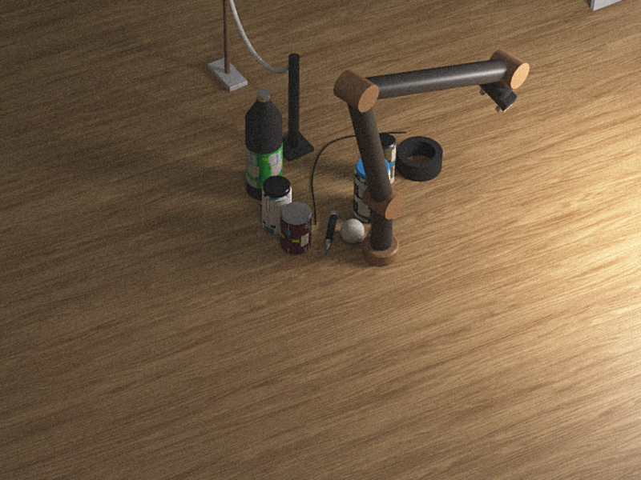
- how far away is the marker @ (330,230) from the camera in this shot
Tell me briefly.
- Roughly 4.80m.
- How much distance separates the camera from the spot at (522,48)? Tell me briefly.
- Looks like 5.30m.
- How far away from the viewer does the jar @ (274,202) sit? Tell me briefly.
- 4.73m or so.
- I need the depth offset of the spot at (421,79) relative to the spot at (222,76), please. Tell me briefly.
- Looks like -0.80m.
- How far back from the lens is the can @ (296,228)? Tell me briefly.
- It's 4.70m away.
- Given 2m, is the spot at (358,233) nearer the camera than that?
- no
